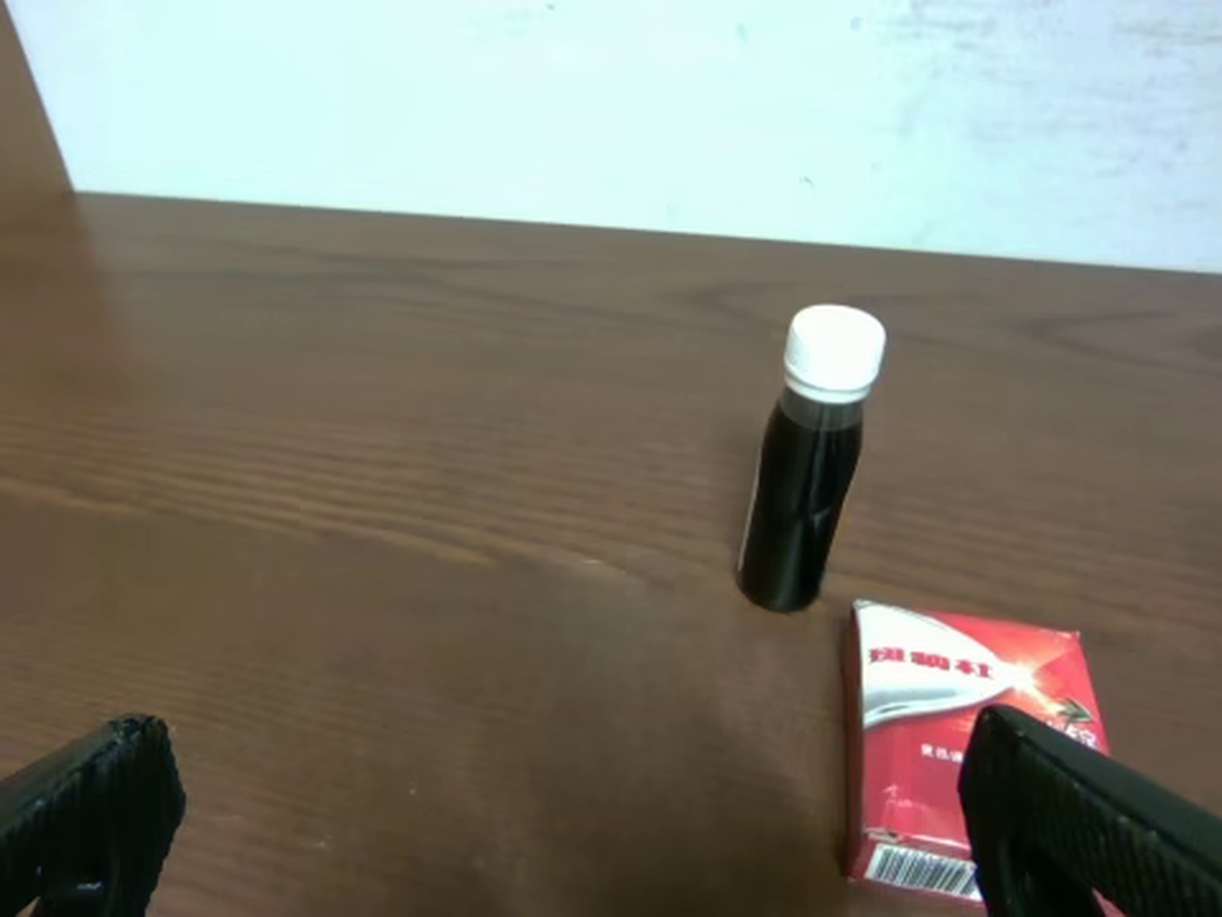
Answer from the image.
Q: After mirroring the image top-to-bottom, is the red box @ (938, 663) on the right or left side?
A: Right.
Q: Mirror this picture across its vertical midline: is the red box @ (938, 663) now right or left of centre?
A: Left.
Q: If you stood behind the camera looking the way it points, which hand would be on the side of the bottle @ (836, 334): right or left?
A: Right.
